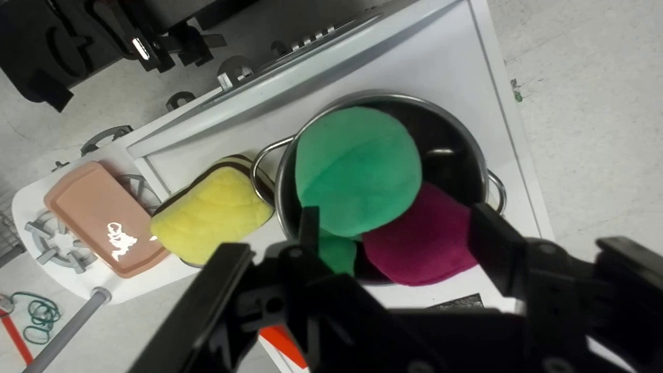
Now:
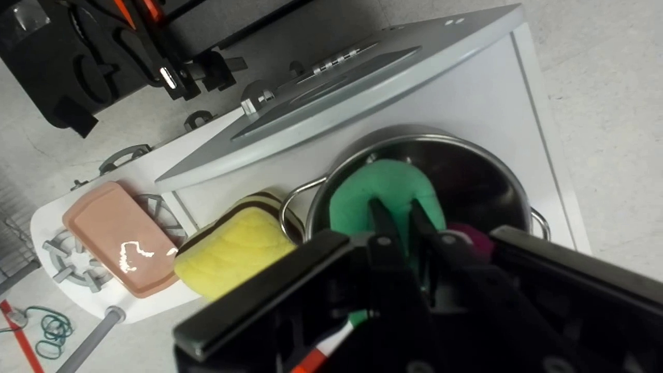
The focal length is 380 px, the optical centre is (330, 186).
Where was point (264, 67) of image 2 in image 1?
[247, 48]
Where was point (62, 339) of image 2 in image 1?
[50, 324]
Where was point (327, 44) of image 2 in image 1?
[312, 26]
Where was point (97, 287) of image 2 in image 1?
[82, 268]
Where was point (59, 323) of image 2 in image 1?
[46, 308]
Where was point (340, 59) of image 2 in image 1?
[318, 36]
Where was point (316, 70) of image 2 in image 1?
[295, 47]
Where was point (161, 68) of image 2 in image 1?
[134, 39]
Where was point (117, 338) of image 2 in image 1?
[105, 322]
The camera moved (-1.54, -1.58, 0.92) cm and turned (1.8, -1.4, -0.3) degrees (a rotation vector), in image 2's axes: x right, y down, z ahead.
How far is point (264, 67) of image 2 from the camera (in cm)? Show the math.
In image 1: (247, 48)
Lens distortion: small
Without the rotation = (247, 48) rotated by (-1.8, 1.4, 0.3) degrees = (258, 62)
Shift in x = 258 - 264 = -6 px, too small to triangulate
Depth: about 95.8 cm
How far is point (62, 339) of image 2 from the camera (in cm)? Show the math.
In image 1: (50, 324)
Lens distortion: small
Without the rotation = (50, 324) rotated by (-1.8, 1.4, 0.3) degrees = (60, 334)
Shift in y = 334 - 339 = -5 px, too small to triangulate
Depth: about 147.7 cm
